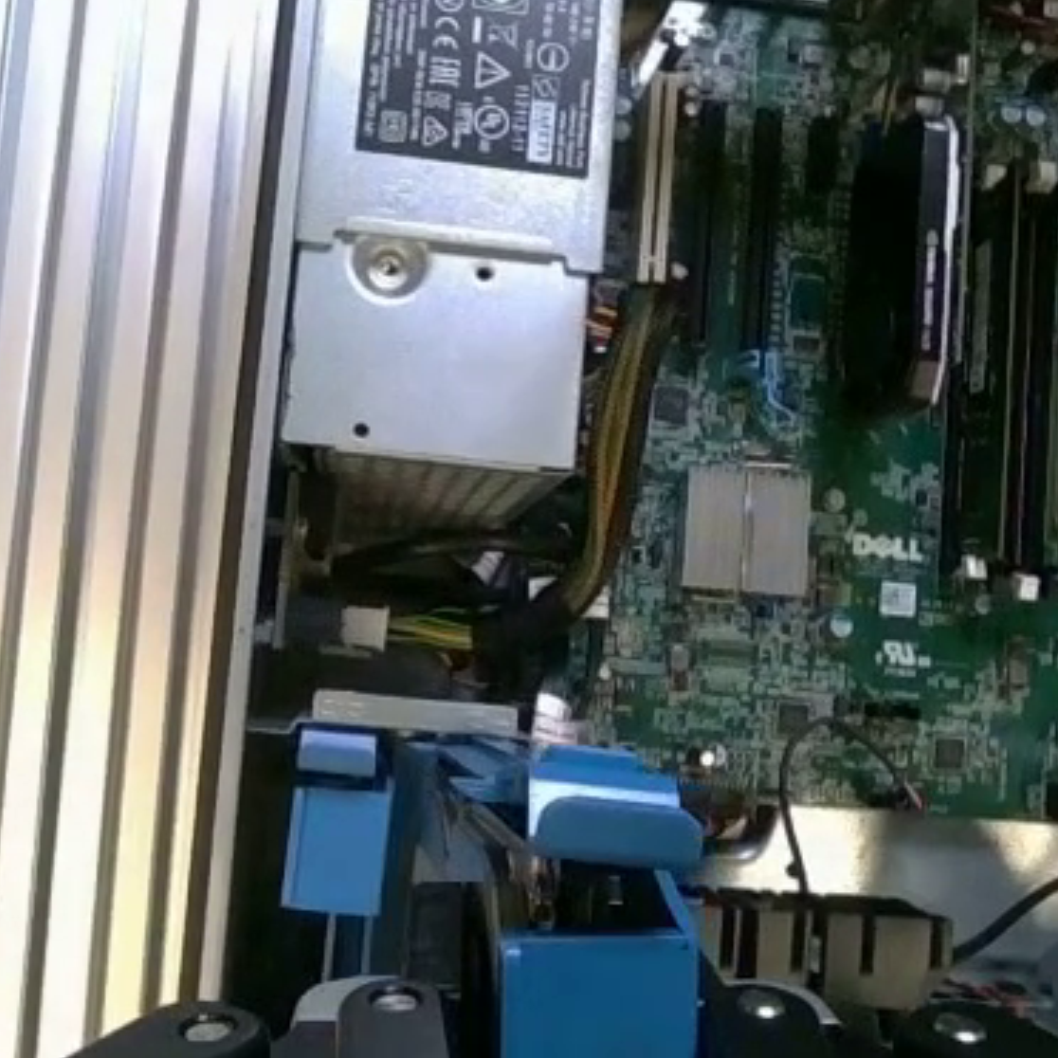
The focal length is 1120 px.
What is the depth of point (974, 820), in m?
0.40
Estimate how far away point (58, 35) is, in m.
0.40
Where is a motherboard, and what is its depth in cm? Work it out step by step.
Location: (1039, 541)
Edge pixels: (965, 815), (1016, 12)
Size in the image = √((1016 − 965)² + (815 − 12)²) = 805 px
True size ≈ 29.4 cm
Depth = focal length × true size / size in the image = 1120 × 29.4 / 805 = 40.9 cm
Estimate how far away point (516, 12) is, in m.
0.24
